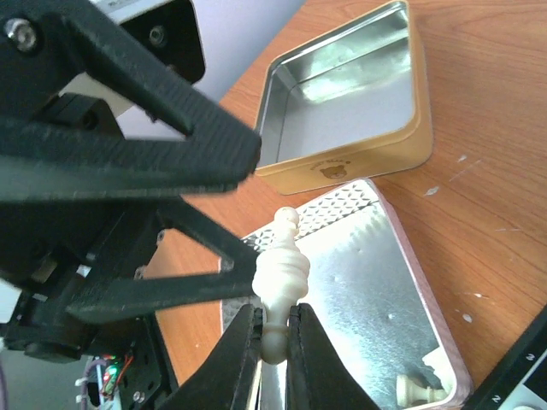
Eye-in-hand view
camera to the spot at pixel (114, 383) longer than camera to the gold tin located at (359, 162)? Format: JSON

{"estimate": true}

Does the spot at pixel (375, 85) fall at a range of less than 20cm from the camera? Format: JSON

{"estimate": false}

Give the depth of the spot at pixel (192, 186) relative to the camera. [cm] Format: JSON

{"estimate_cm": 7.3}

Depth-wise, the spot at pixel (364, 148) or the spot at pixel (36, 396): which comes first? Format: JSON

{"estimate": "spot at pixel (364, 148)"}

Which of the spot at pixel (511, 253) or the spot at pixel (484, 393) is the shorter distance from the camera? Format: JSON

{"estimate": "spot at pixel (484, 393)"}

